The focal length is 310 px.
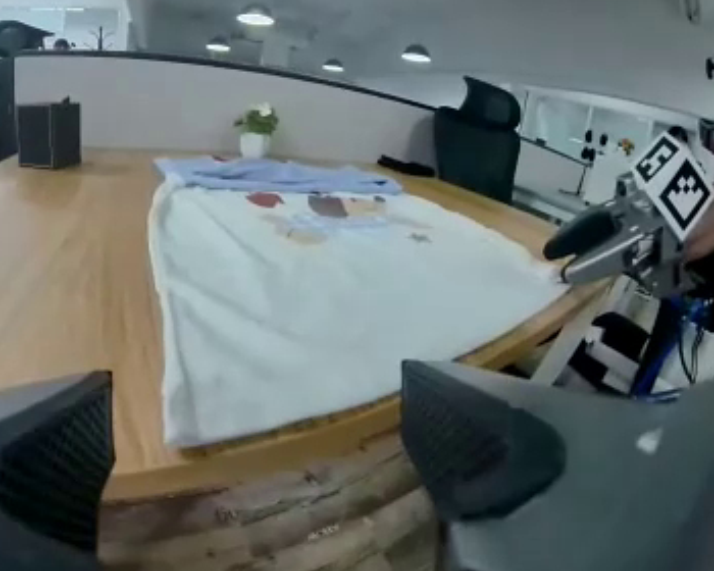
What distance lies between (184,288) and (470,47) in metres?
6.919

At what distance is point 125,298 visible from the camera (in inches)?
6.50

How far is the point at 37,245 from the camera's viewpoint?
0.169 metres

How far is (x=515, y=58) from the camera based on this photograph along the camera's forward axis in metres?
4.569

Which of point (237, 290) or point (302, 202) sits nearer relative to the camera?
point (237, 290)

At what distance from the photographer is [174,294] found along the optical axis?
0.177 metres

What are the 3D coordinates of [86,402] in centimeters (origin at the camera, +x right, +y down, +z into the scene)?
(-6.1, 3.2, 5.5)

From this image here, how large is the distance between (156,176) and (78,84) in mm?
409

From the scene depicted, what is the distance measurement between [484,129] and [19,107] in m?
1.443

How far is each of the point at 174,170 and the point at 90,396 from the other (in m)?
0.478

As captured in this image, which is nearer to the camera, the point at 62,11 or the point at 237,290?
the point at 237,290

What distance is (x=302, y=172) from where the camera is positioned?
1.789 feet

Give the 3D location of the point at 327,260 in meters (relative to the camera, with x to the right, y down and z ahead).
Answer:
(-0.027, -0.023, 0.289)

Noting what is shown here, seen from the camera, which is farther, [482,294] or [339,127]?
[339,127]

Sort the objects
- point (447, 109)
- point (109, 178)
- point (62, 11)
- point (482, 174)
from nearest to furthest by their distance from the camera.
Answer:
point (109, 178) < point (447, 109) < point (482, 174) < point (62, 11)

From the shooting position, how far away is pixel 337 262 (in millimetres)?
291

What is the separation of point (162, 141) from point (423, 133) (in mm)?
951

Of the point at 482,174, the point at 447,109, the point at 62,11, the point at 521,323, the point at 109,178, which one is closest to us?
the point at 521,323

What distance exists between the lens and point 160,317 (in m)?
0.165

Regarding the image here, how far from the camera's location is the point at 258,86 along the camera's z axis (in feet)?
2.265

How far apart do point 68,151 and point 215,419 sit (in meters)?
0.568

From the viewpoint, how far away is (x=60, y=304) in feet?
0.447

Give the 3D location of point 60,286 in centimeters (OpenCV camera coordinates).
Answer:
(-19.7, 1.1, 14.7)
